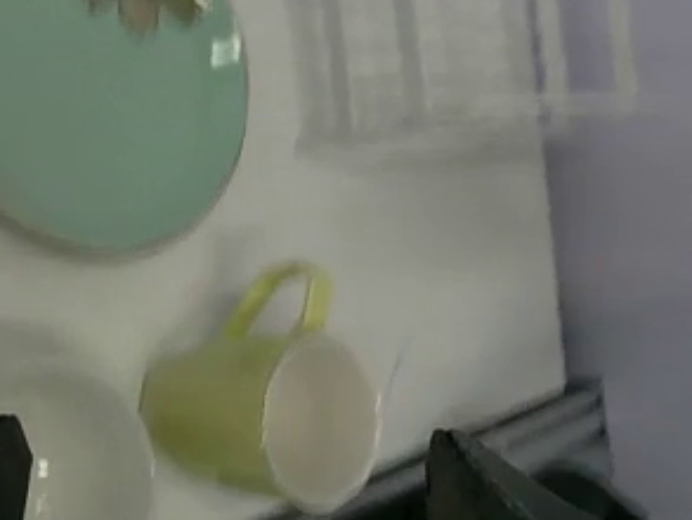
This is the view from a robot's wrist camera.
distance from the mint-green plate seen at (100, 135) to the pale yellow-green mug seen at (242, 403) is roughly 17.3 cm
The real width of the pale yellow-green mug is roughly 9.6 cm.
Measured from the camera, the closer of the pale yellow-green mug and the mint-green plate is the pale yellow-green mug.
